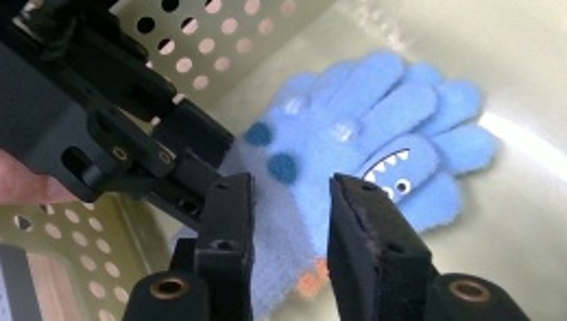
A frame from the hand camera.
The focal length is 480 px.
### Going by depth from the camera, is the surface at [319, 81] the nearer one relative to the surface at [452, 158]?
no

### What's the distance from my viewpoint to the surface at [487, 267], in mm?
I'd estimate 186 millimetres.

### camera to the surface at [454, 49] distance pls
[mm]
Roughly 230 millimetres from the viewpoint.

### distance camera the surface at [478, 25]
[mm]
I'd estimate 230 millimetres.

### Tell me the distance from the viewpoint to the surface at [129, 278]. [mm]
The surface at [129, 278] sits about 230 millimetres away.

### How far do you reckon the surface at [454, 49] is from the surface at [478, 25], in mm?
I get 15 millimetres.

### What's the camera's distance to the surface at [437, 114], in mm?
I'd estimate 204 millimetres.

